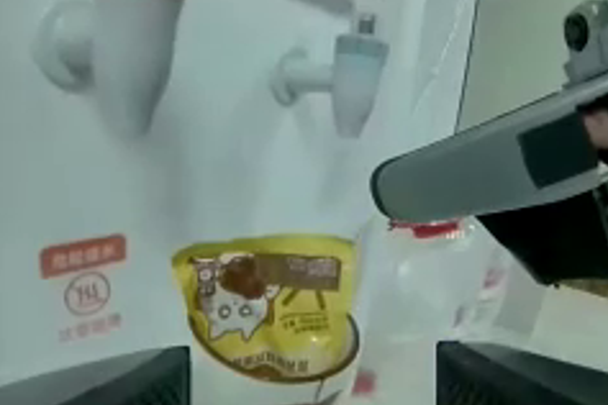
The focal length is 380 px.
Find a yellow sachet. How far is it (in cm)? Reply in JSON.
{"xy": [268, 306], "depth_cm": 16.8}
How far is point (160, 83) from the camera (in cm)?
9.9
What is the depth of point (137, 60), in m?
0.091
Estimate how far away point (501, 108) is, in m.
1.267
